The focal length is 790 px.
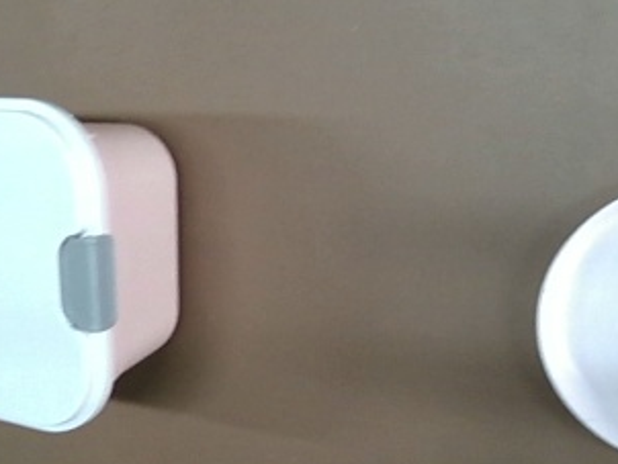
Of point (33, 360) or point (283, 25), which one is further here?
point (283, 25)

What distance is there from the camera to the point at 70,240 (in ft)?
1.670

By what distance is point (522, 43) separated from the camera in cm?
53.6

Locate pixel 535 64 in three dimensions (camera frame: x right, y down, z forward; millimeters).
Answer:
(141, -106, 534)

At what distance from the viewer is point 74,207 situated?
0.504 meters

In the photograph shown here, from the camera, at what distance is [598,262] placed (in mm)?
531

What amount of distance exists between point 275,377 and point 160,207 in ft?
0.548

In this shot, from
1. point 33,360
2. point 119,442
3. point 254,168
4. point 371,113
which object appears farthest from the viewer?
point 119,442

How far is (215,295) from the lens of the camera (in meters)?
0.656

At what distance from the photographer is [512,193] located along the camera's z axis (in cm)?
55.2

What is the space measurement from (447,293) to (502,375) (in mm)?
69

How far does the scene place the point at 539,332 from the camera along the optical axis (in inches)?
21.35

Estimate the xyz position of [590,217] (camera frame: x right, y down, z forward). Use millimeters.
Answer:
(177, -8, 534)

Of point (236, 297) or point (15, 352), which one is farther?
point (236, 297)

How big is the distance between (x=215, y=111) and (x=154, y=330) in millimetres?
180

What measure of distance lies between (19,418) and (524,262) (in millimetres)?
376

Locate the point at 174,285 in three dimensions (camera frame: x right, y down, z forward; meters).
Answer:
(-0.112, 0.044, 0.649)

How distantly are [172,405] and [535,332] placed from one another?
0.316 metres

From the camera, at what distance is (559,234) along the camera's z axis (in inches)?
21.42

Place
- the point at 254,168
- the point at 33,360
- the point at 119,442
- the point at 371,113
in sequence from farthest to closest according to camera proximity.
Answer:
the point at 119,442 → the point at 254,168 → the point at 371,113 → the point at 33,360

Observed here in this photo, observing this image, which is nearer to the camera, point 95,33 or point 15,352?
point 15,352

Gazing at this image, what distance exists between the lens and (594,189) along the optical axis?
20.93 inches

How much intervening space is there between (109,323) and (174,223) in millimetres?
141
